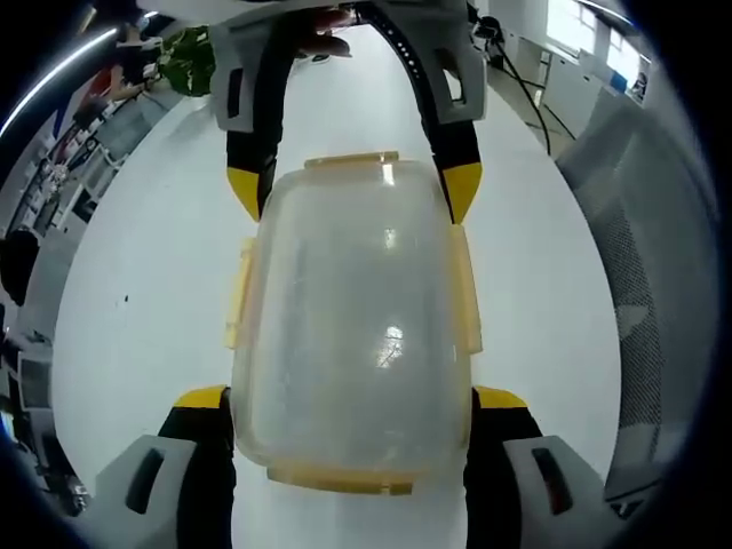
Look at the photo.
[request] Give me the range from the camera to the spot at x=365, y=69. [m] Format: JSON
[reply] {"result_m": 0.385}
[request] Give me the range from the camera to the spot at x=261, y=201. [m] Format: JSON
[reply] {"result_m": 0.132}
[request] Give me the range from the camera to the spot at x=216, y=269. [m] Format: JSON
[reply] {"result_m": 0.212}
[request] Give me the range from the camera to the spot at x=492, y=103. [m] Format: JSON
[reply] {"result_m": 0.286}
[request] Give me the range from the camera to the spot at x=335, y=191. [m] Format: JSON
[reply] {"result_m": 0.158}
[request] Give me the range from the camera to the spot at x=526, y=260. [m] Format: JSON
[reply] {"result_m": 0.175}
